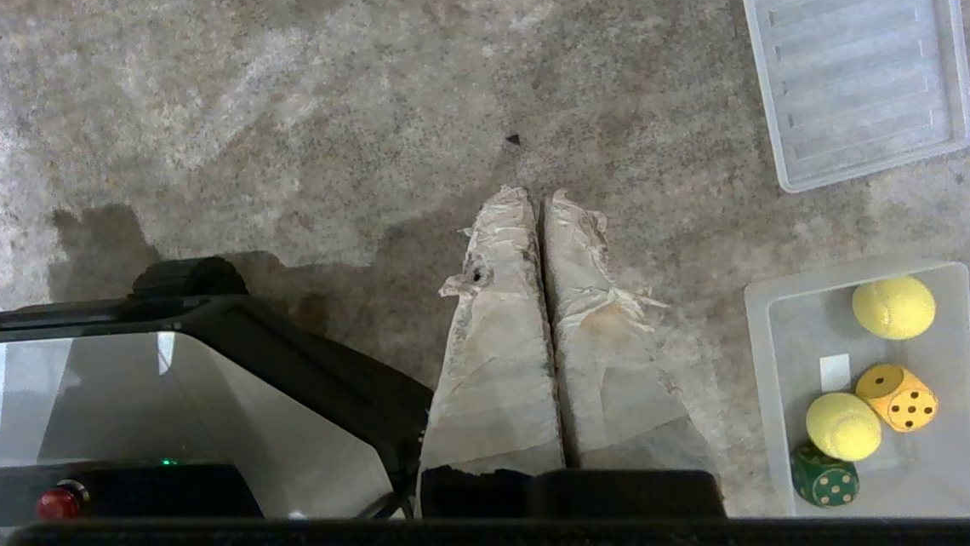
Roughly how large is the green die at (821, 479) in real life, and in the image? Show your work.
Physical span ≈ 5.2 cm
Edges: (810, 502), (832, 457)
Span in pixels = √((832 − 810)² + (502 − 457)²) = 50 px
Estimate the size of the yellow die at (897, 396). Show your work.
Physical span ≈ 5.1 cm
Edges: (880, 415), (916, 377)
Span in pixels = √((916 − 880)² + (415 − 377)²) = 52 px
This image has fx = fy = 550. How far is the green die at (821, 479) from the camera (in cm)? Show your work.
Depth = focal length × physical span ÷ span in pixels = 550 × 5.2 ÷ 50 = 57.2 cm
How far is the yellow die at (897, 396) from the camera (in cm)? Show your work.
Depth = focal length × physical span ÷ span in pixels = 550 × 5.1 ÷ 52 = 53.9 cm
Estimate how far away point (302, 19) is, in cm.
54.1
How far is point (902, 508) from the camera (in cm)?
56.0
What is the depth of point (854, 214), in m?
0.544
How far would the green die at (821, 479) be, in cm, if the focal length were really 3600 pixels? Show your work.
Depth = focal length × physical span ÷ span in pixels = 3600 × 5.2 ÷ 50 = 374.4 cm
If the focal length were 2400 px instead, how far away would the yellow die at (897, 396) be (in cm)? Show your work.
Depth = focal length × physical span ÷ span in pixels = 2400 × 5.1 ÷ 52 = 235.4 cm
